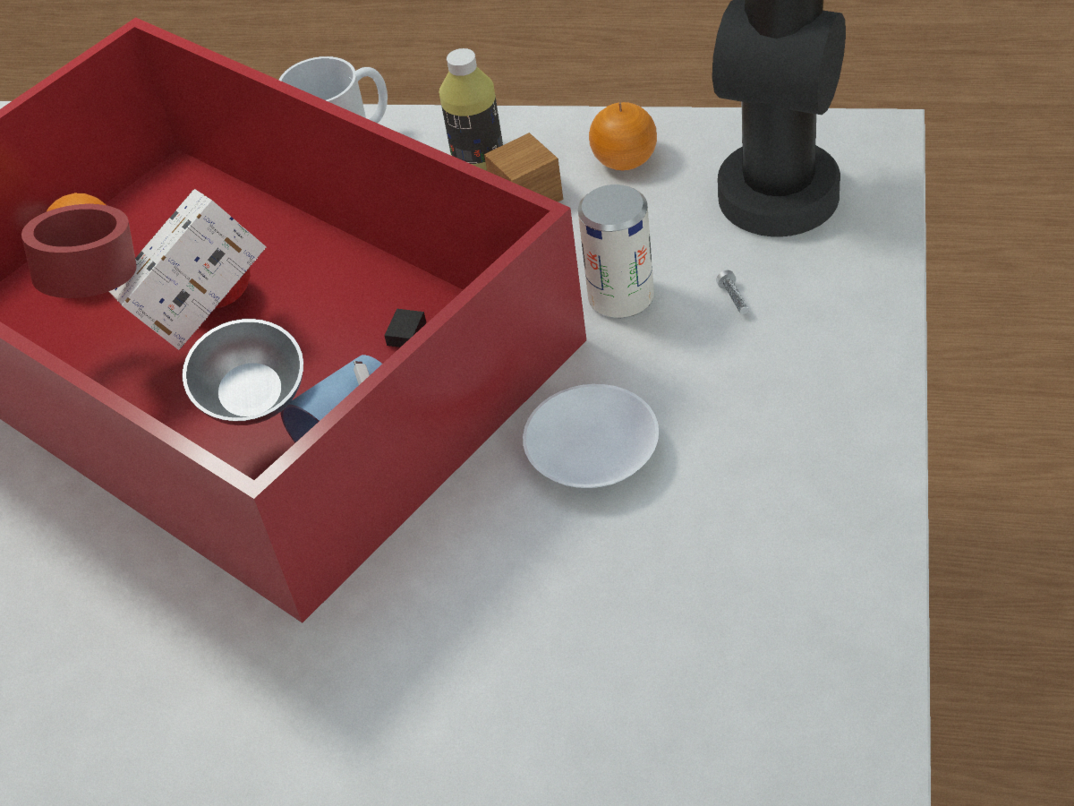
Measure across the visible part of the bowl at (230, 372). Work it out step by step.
Real size ≈ 10.5 cm
Edges: (183, 372), (302, 372)
Size in pixels = 302 − 183 = 119 px
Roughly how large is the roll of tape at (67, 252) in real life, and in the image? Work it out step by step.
Real size ≈ 9.5 cm
Edges: (27, 261), (132, 240)
Size in pixels = √((132 − 27)² + (261 − 240)²) = 107 px
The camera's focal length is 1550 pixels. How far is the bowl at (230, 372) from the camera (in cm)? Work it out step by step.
Depth = focal length × real size ÷ size in pixels = 1550 × 10.5 ÷ 119 = 136.8 cm
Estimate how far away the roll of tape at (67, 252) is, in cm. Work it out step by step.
Depth = focal length × real size ÷ size in pixels = 1550 × 9.5 ÷ 107 = 137.6 cm
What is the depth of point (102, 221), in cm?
148.3
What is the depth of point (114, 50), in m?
1.657
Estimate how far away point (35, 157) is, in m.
1.633
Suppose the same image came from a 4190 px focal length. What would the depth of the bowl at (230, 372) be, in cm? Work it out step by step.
Depth = focal length × real size ÷ size in pixels = 4190 × 10.5 ÷ 119 = 369.7 cm
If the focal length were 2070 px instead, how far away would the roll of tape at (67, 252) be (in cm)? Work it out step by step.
Depth = focal length × real size ÷ size in pixels = 2070 × 9.5 ÷ 107 = 183.8 cm
